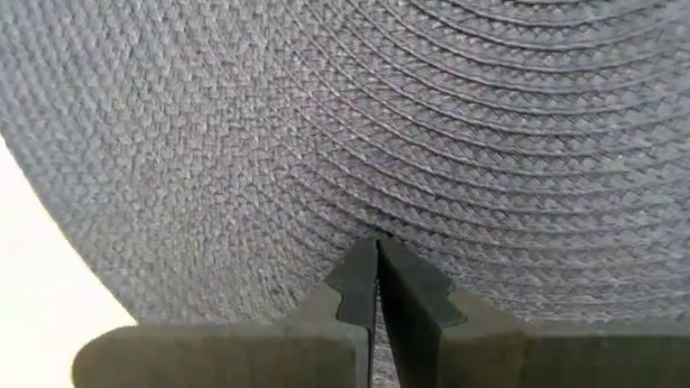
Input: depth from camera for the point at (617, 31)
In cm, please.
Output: Maybe 8.6 centimeters.
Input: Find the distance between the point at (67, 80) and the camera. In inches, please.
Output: I'd estimate 4.4 inches.
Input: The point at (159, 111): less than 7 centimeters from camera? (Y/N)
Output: N.
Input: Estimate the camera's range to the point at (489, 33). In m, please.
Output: The depth is 0.091 meters.
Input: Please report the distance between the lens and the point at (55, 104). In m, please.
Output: Close to 0.114 meters.
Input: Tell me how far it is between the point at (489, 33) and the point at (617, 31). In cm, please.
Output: The distance is about 3.0 centimeters.
